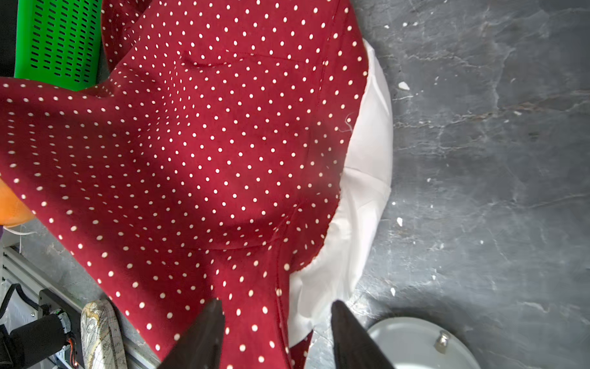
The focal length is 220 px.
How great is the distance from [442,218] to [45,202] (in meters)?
0.300

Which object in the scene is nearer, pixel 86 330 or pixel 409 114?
pixel 409 114

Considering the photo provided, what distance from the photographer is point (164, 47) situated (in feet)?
0.741

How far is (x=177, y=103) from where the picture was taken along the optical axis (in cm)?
22.5

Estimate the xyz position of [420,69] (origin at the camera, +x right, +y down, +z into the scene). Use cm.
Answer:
(10.0, -8.6, 18.4)

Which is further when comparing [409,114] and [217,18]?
[217,18]

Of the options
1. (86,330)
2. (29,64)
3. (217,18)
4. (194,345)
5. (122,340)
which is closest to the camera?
(194,345)

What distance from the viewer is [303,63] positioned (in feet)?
0.657

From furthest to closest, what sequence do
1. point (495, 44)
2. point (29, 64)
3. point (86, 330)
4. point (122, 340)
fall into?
point (122, 340)
point (86, 330)
point (29, 64)
point (495, 44)

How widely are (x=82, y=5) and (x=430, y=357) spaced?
52.9 centimetres

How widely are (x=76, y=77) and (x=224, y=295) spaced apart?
37.5cm

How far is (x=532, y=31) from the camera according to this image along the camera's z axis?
0.534 feet

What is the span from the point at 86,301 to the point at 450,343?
523 millimetres

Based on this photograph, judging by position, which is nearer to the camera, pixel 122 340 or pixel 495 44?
pixel 495 44

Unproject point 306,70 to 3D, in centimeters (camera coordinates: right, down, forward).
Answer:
(0.9, -9.7, 20.0)

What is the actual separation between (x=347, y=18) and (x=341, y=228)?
0.154m

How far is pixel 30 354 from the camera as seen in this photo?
12.35 inches

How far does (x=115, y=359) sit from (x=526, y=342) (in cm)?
46.3

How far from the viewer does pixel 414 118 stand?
186 mm

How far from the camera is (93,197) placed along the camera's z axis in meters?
0.164

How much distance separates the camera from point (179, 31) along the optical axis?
8.60 inches

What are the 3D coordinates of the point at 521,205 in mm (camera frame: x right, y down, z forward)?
(158, 14, 166)

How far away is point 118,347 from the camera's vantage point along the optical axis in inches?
11.98
